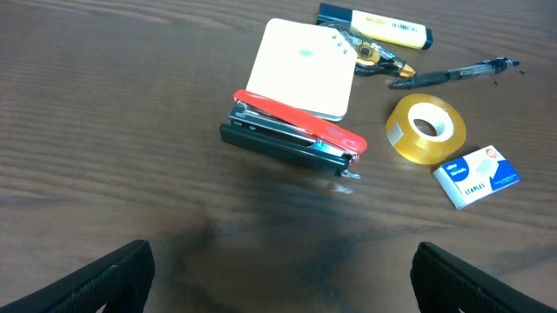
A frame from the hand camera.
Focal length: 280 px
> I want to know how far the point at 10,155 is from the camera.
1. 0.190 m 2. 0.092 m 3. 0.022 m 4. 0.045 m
1
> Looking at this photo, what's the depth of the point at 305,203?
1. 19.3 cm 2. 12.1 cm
1
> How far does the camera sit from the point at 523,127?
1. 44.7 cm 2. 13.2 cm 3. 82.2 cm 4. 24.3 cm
4
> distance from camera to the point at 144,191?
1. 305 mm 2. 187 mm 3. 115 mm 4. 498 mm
2
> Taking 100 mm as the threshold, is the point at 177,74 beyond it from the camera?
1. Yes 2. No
1
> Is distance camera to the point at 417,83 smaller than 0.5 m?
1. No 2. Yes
2
